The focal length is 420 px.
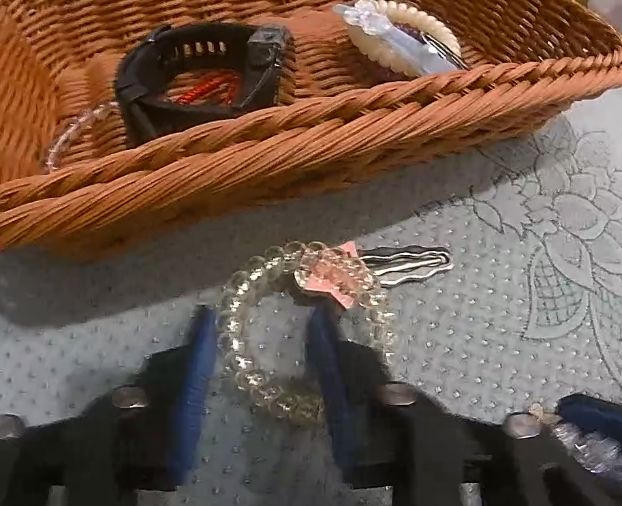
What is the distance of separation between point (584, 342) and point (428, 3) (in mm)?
223

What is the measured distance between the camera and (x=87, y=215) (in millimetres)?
75

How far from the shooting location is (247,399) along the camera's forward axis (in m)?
0.113

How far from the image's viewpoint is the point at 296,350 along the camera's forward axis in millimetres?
123

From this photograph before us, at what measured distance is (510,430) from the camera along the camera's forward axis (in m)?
0.070

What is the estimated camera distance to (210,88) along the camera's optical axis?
152 mm

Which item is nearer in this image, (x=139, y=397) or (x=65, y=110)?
(x=139, y=397)

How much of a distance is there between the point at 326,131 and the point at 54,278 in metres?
0.109

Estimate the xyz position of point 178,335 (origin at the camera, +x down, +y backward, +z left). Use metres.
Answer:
(0.026, -0.122, 0.040)

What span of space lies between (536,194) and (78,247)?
0.180m

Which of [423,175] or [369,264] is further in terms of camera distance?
[423,175]

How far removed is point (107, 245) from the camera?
0.391 feet

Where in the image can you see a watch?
(199, 71)

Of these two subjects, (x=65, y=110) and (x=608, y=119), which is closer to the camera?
(x=65, y=110)

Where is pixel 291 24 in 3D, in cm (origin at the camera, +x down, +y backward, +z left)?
(-12.7, -21.0, 0.8)

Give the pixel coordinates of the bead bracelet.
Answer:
(229, 344)

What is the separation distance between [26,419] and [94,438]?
0.201 feet

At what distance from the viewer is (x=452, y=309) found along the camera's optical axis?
0.435ft

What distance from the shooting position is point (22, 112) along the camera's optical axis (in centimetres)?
13.5

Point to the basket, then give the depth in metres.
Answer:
(267, 146), 0.084 metres
